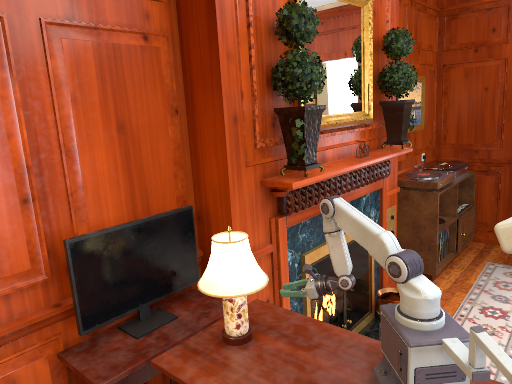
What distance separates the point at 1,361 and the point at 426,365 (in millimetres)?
1328

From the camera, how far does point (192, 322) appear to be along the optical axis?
1657 millimetres

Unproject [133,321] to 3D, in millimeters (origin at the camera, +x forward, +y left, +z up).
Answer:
(1671, 504, -533)

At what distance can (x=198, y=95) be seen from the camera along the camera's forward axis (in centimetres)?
178.4

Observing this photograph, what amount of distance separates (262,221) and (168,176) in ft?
1.620

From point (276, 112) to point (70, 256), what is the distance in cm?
106.3

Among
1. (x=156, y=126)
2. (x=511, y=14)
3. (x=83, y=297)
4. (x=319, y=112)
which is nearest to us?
(x=83, y=297)

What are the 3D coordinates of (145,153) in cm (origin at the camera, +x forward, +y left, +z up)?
(170.7, 46.4, 16.2)

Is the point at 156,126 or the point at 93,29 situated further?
the point at 156,126

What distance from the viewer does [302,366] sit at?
4.153ft

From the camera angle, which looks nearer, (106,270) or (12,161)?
(12,161)

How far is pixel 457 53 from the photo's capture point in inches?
164.68

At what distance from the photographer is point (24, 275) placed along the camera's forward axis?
1393 mm

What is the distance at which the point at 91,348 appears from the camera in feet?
4.969

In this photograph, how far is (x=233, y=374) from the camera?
124.8 centimetres

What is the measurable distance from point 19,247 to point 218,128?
868 mm

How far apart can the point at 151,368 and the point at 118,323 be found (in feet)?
0.928

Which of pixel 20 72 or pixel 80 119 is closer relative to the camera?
pixel 20 72

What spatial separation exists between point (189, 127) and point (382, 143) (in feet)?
5.198

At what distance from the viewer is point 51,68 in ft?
4.581

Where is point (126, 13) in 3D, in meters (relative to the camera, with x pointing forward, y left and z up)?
(1.598, 0.509, 0.702)

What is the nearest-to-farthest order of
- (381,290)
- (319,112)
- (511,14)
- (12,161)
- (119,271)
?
1. (12,161)
2. (119,271)
3. (319,112)
4. (381,290)
5. (511,14)

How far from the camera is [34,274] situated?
1419 millimetres
